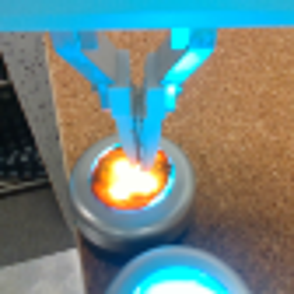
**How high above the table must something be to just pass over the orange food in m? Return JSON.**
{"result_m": 0.042}

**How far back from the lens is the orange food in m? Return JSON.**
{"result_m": 0.187}

